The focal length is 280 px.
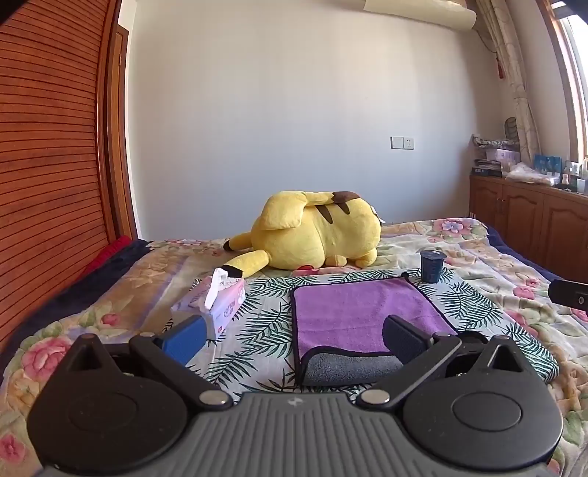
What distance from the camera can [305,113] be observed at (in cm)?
155.0

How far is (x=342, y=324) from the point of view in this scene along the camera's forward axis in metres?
0.460

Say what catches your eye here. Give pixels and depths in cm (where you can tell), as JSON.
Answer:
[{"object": "yellow plush toy", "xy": [316, 235], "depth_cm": 75.5}, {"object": "tissue box", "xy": [217, 305], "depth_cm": 44.3}, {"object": "leaf-print cloth", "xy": [265, 319], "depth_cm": 49.4}, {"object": "grey underside", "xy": [349, 369], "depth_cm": 32.5}, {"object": "wooden wardrobe", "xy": [48, 165]}, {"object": "dark blue cup", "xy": [432, 266], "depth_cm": 58.1}]

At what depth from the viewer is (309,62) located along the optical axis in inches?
56.48

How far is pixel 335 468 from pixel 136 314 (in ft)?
1.969

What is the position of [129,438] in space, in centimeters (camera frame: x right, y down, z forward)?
(-3.6, 4.0, 4.1)

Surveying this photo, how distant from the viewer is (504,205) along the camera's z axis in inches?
52.46

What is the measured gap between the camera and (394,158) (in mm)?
1648

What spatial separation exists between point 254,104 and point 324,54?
22.66 inches

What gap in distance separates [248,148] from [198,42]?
89.2 cm

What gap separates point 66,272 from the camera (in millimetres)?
551

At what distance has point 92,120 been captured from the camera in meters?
0.626

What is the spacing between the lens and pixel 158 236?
1.785 metres

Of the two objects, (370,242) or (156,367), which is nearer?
(156,367)

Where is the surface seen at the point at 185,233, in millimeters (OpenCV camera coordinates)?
(-768, -145, 1781)

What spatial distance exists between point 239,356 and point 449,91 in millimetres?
2082

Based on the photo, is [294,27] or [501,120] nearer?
[294,27]

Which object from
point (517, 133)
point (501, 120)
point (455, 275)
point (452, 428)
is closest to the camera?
point (452, 428)
